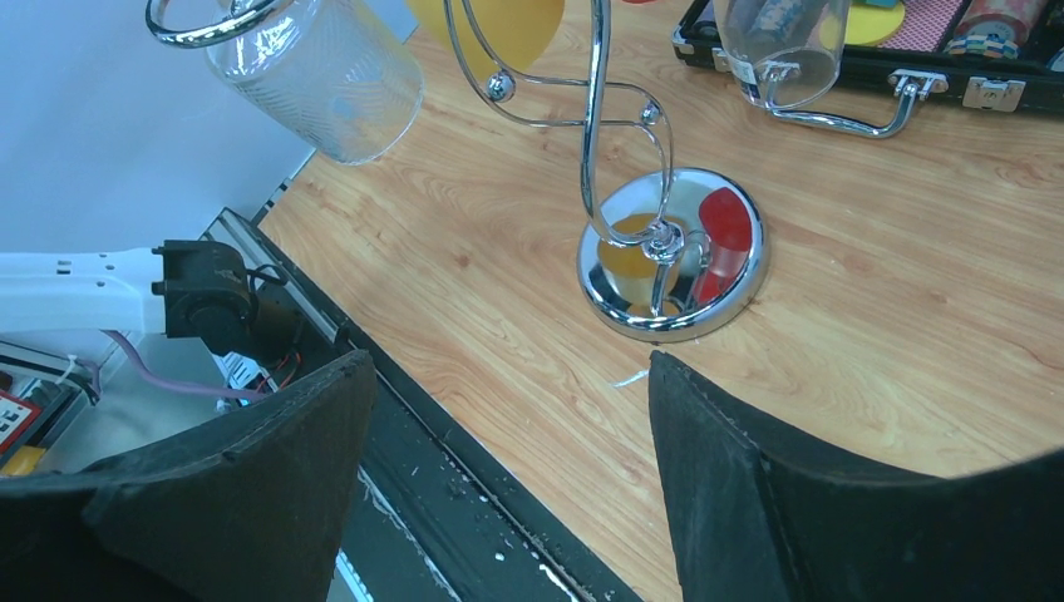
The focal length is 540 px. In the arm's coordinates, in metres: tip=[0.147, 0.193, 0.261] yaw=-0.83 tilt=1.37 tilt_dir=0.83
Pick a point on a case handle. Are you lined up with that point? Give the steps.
Case handle: pixel (917, 84)
Where the gripper would land if lowered straight down: (686, 484)
Error right in the image ≈ 0.194 m
Error up in the image ≈ 0.242 m
Image right, in the arm's axes = (cos(yaw), sin(yaw)) = (cos(-0.83), sin(-0.83)) = (0.675, -0.738)
Image up, in the arm's axes = (-sin(yaw), cos(yaw)) = (0.738, 0.675)
Move = error right × image right + error up × image up = 0.194 × (0.675, -0.738) + 0.242 × (0.738, 0.675) = (0.310, 0.020) m
Target = tip + move = (0.147, 0.193) + (0.310, 0.020) = (0.457, 0.213) m
Distance to move = √(0.310² + 0.020²) = 0.311 m
Lined up (within 0.02 m)? 0.311 ≥ 0.02, so no
